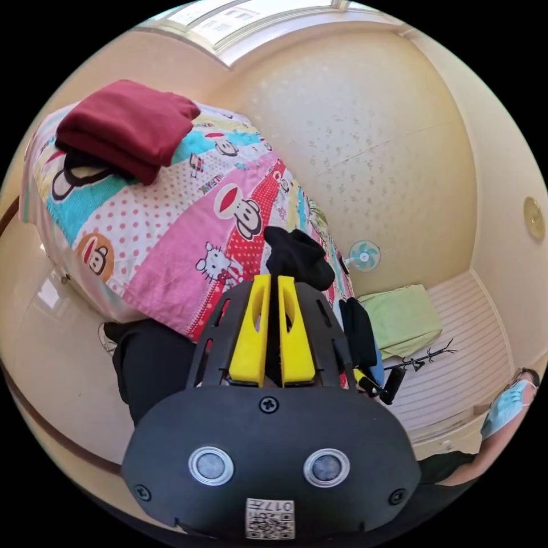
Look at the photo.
Q: distance between the bed @ (170, 228) and the spot at pixel (348, 156)? Report lengths in metres.
1.75
The bed @ (170, 228) and the spot at pixel (406, 279): how much farther off is the second one? Report lengths in metres.
1.84
The small fan @ (363, 255) is how far from the camera? Report lengths in metres.
1.69
Could you estimate how far the light green cloth @ (402, 319) is from the camera? Report lengths in metres.
1.87
In this picture, how far from the camera is the spot at pixel (297, 226)? Report lengths in metres.
0.91
Depth reading at the spot at pixel (268, 195)? Report lengths in metres.
0.71
